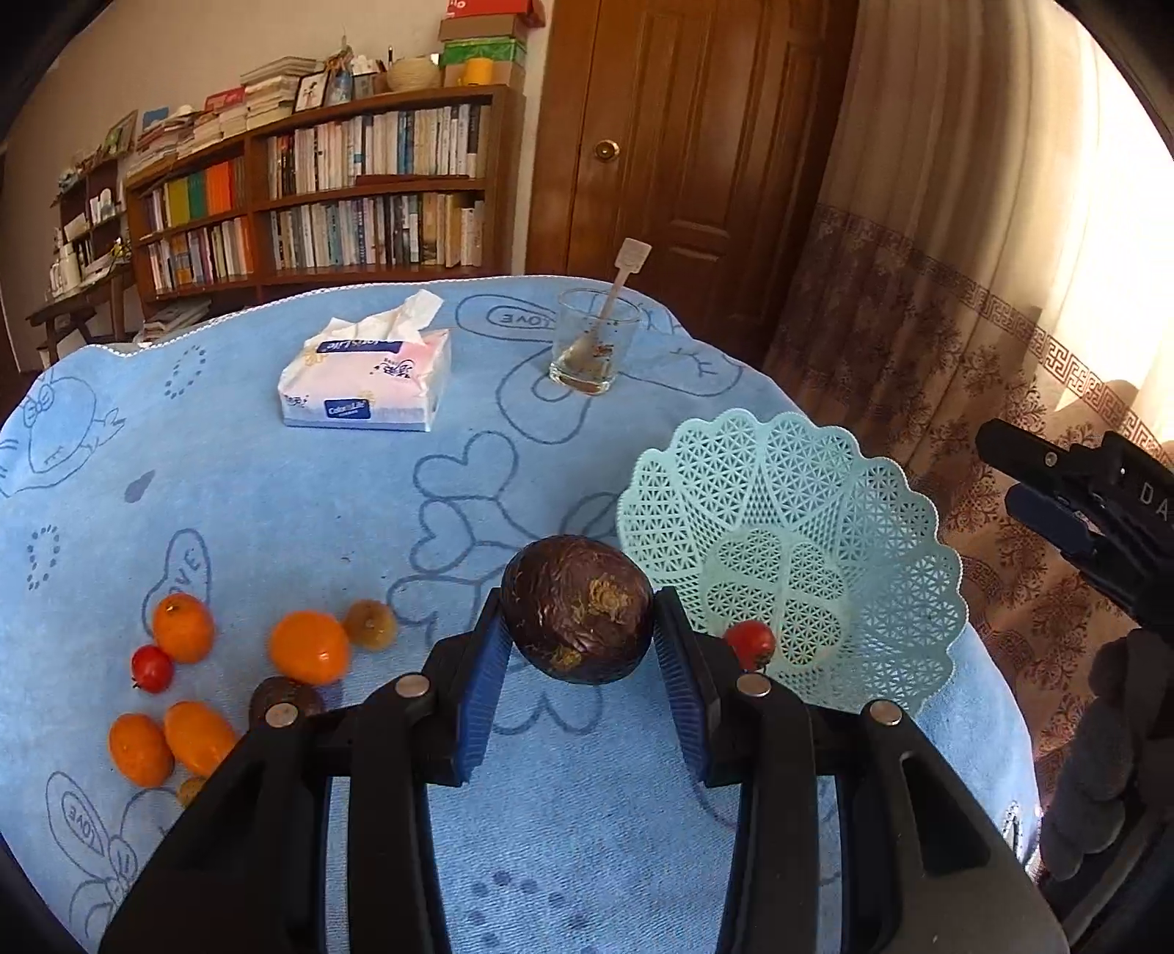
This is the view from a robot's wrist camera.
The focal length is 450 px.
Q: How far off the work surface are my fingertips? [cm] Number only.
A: 9.7
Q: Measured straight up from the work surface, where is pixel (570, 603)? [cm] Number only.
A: 12.4
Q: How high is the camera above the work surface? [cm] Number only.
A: 21.4
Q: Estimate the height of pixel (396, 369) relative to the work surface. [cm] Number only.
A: 4.1
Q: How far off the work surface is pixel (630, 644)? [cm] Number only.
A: 11.6
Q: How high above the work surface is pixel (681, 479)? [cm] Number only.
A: 3.0
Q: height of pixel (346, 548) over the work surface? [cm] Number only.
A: 0.0
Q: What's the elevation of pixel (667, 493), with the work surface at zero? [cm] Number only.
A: 2.7
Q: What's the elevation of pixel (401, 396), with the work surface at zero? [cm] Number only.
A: 2.9
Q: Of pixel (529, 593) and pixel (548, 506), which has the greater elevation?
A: pixel (529, 593)
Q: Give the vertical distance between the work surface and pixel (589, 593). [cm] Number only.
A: 12.4
